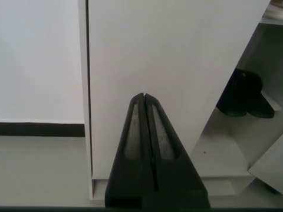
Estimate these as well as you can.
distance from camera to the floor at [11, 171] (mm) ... 640
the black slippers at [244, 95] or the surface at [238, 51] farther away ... black slippers at [244, 95]
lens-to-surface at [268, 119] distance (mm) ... 584
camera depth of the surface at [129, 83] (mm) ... 318
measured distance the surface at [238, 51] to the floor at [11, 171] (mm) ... 758
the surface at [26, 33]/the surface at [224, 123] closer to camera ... surface at [26, 33]
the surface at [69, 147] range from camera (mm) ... 737
